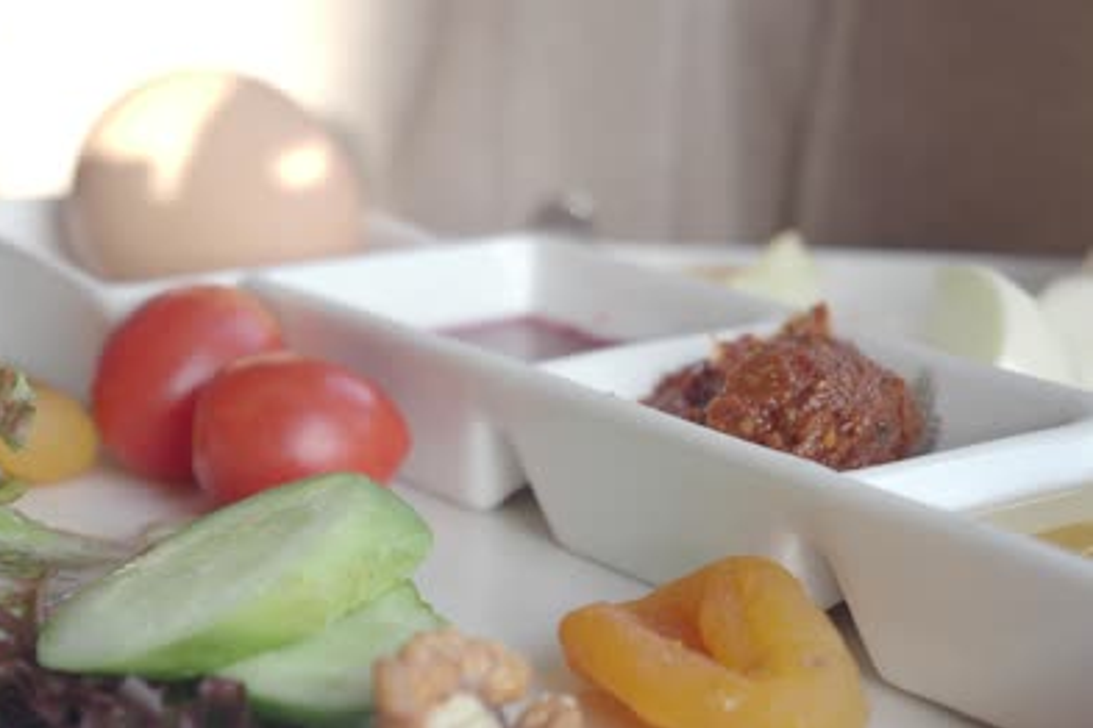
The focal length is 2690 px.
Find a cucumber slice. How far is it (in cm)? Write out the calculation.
Pixel: (240, 582)
Edges: (40, 657), (418, 515)
Size in the image = √((418 − 40)² + (657 − 515)²) = 404 px
True size ≈ 5.3 cm
Distance = focal length × true size / size in the image = 2690 × 5.3 / 404 = 35.3 cm
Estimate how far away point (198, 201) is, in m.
0.491
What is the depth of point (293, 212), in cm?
49.8
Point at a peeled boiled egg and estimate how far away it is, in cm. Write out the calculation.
Pixel: (209, 182)
Edges: (73, 187), (354, 176)
Size in the image = √((354 − 73)² + (187 − 176)²) = 281 px
True size ≈ 5.2 cm
Distance = focal length × true size / size in the image = 2690 × 5.2 / 281 = 49.8 cm
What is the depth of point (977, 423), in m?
0.415
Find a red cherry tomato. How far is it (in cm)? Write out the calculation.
Pixel: (293, 426)
Edges: (196, 432), (404, 420)
Size in the image = √((404 − 196)² + (432 − 420)²) = 208 px
True size ≈ 3.3 cm
Distance = focal length × true size / size in the image = 2690 × 3.3 / 208 = 42.7 cm
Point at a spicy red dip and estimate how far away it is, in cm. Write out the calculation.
Pixel: (799, 395)
Edges: (666, 376), (924, 418)
Size in the image = √((924 − 666)² + (418 − 376)²) = 261 px
True size ≈ 3.9 cm
Distance = focal length × true size / size in the image = 2690 × 3.9 / 261 = 40.2 cm
